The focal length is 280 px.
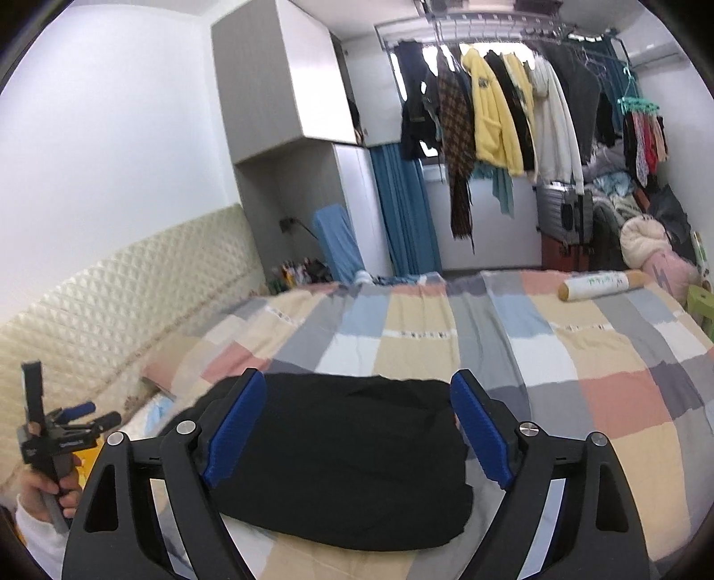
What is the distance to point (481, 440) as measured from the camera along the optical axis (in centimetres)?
7.9

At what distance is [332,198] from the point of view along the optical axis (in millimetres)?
1538

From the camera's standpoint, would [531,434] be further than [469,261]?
No

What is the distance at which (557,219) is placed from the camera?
150.5 centimetres

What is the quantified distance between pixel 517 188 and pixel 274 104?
6.377 ft

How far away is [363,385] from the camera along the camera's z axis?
450 millimetres

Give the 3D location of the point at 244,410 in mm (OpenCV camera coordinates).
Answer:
(-40, 41, 88)

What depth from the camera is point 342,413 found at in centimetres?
38.4

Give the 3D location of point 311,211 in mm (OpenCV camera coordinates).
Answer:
(-258, -530, 1613)

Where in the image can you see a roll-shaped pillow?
(603, 283)

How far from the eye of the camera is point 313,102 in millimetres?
1146

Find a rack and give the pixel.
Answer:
(497, 33)

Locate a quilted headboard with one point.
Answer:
(112, 303)

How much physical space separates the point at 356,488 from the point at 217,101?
1725 millimetres

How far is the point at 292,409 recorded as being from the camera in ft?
1.284

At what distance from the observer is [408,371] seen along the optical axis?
66.1cm

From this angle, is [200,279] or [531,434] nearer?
[531,434]

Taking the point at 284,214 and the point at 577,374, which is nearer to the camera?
the point at 577,374

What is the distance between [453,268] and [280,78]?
6.638 feet

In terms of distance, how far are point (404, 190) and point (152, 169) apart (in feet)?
5.891
